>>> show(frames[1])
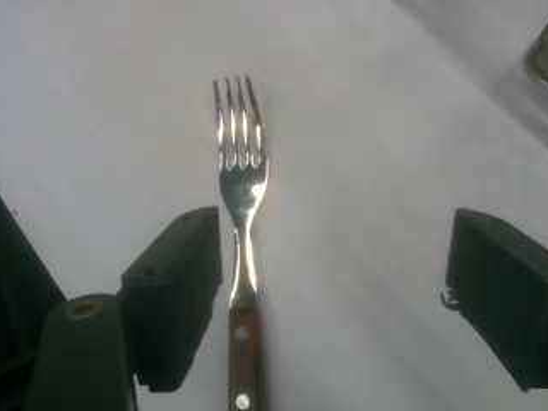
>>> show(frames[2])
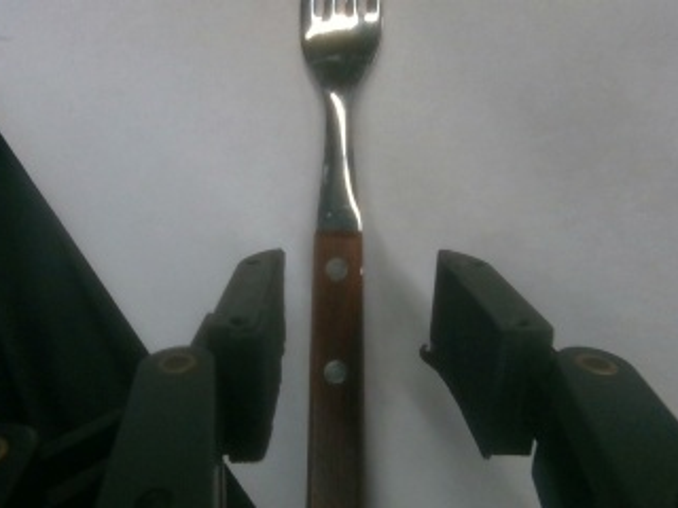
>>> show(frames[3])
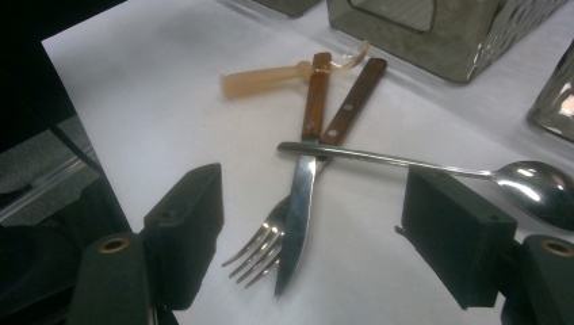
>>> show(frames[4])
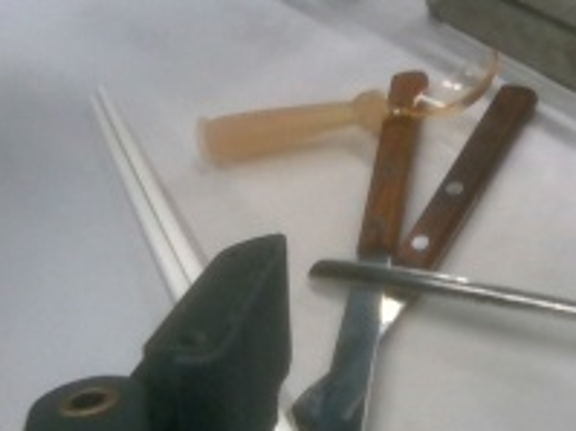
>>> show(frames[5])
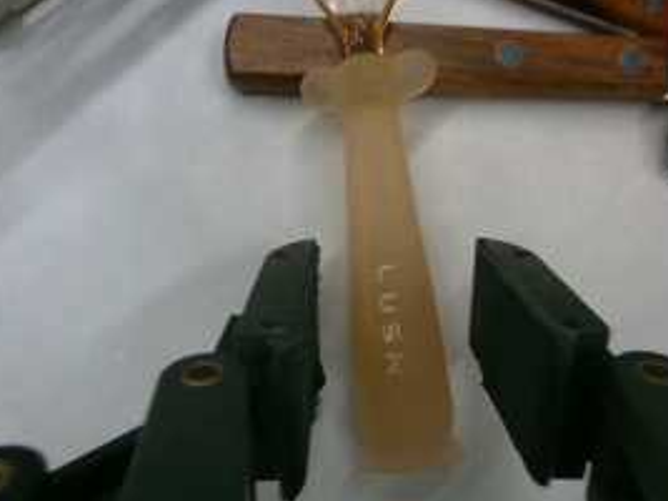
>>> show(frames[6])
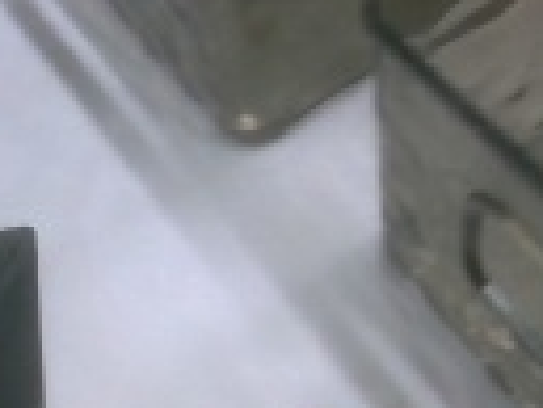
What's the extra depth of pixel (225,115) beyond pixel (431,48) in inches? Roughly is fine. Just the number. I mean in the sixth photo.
2
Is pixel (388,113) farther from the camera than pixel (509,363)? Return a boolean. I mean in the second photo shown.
True
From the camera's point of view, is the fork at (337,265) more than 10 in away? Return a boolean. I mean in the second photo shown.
False
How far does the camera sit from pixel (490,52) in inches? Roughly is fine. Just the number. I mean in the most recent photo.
7
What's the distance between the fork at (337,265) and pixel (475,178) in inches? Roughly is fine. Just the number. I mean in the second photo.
2
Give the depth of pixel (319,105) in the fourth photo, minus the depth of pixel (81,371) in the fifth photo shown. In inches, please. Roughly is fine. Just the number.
6
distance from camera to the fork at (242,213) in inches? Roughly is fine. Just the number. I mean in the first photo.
7
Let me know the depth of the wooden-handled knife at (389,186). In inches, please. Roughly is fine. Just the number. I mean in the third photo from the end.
9
